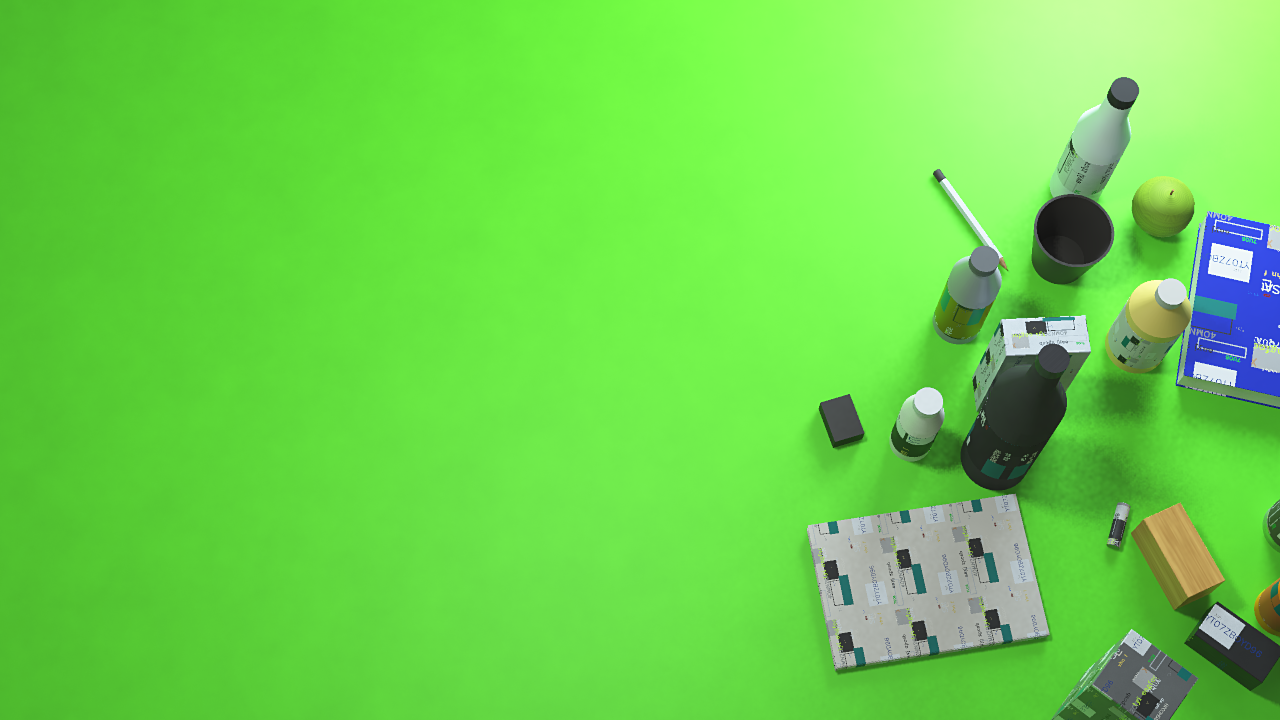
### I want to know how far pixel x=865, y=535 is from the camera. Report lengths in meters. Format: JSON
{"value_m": 2.1}

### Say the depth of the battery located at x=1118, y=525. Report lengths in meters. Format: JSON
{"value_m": 2.1}

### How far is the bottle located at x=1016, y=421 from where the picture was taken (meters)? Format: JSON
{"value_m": 1.9}

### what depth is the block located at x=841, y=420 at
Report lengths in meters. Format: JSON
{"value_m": 2.1}

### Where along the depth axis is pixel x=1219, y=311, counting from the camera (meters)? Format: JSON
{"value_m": 2.2}

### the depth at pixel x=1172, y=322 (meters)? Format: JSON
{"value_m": 2.1}

